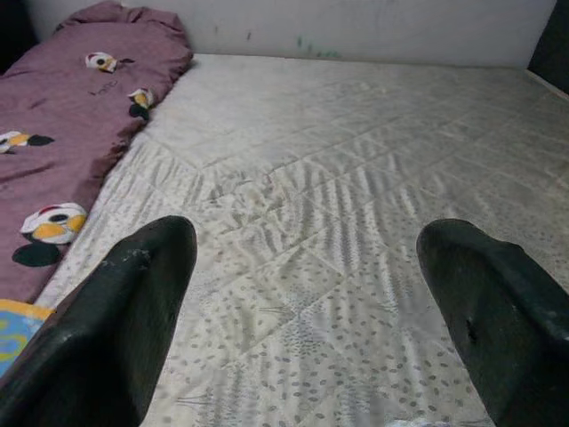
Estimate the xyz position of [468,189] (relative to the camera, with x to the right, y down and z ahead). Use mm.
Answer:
(355, -48, 701)

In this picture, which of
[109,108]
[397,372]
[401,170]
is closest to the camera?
[397,372]

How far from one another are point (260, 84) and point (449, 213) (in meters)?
0.703

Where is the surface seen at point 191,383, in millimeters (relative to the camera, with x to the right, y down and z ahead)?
(-103, 185, 393)

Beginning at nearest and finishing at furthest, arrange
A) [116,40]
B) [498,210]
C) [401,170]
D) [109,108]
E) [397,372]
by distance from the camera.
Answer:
[397,372] → [498,210] → [401,170] → [109,108] → [116,40]

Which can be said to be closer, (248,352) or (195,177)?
(248,352)

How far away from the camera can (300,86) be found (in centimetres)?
108.4

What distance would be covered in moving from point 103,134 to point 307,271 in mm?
556

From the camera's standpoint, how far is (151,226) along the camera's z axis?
8.9 cm

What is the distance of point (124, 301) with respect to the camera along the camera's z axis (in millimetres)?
62

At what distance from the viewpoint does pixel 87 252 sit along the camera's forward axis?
54.5 centimetres

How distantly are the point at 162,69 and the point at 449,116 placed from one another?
82.4 cm

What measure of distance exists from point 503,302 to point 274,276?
457 mm

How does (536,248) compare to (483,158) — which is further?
(483,158)

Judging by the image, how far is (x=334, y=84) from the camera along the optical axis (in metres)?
1.115

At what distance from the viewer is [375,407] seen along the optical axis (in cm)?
37.9

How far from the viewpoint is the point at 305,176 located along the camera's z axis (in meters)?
0.713

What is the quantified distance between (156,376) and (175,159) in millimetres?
717

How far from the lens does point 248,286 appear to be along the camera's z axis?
19.59 inches

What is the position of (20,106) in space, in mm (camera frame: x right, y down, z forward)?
(-645, -264, 873)

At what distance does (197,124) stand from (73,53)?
0.530 m

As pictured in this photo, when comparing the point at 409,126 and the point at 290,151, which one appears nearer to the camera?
the point at 290,151

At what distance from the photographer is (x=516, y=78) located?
1209 mm
